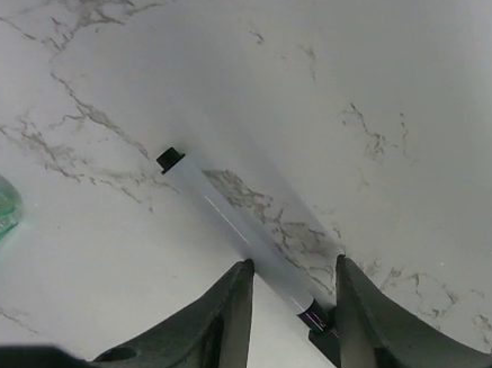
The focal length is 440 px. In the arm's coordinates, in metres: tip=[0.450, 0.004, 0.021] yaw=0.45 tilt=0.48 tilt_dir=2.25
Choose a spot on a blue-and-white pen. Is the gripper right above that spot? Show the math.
Blue-and-white pen: at (244, 234)
Spot straight below the gripper: (296, 257)
Offset right in the picture: about -0.018 m
Offset up in the picture: about 0.009 m
Picture right, in the arm's axes = (cos(yaw), sin(yaw)) = (cos(0.45), sin(0.45)) = (0.900, 0.435)
Picture up, in the arm's axes = (-sin(yaw), cos(yaw)) = (-0.435, 0.900)
Move = offset right * picture right + offset up * picture up = -0.018 * (0.900, 0.435) + 0.009 * (-0.435, 0.900) = (-0.020, 0.000) m
Target = tip + move = (0.450, 0.004) + (-0.020, 0.000) = (0.430, 0.004) m
Distance to move = sqrt((-0.020)^2 + 0.000^2) = 0.02000 m
Lined up (within 0.02 m)? 0.02000 >= 0.02, so no
